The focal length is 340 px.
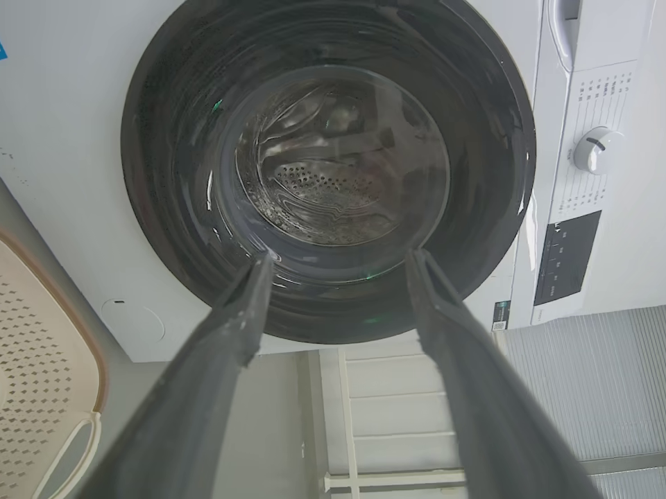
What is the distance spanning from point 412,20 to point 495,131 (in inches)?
5.83

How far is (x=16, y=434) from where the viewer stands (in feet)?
1.386

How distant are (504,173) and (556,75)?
0.394 feet

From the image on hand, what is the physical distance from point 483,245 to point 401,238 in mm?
120

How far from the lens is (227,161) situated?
46.4 cm

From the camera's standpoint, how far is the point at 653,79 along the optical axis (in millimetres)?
386

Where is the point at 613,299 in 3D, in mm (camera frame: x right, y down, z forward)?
(528, 94, 614)

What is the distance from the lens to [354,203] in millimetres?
518

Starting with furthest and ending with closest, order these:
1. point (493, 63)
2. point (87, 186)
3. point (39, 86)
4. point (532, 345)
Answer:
point (532, 345), point (87, 186), point (39, 86), point (493, 63)

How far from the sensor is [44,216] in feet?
1.638

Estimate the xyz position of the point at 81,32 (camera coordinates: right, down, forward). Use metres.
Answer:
(-0.277, -0.239, 0.363)

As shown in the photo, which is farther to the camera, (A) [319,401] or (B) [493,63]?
(A) [319,401]

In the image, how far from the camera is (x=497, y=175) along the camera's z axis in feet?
1.303

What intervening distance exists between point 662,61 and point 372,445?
75.95 inches

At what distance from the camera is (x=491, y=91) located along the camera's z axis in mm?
349

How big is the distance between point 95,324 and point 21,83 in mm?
411

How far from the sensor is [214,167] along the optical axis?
0.454m

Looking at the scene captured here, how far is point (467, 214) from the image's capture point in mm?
436

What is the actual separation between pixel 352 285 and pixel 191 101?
328 mm

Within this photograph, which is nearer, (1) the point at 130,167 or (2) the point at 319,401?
(1) the point at 130,167

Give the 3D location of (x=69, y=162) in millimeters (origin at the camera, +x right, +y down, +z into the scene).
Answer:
(-349, -115, 449)

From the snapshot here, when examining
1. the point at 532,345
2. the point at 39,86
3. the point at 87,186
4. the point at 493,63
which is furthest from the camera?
the point at 532,345
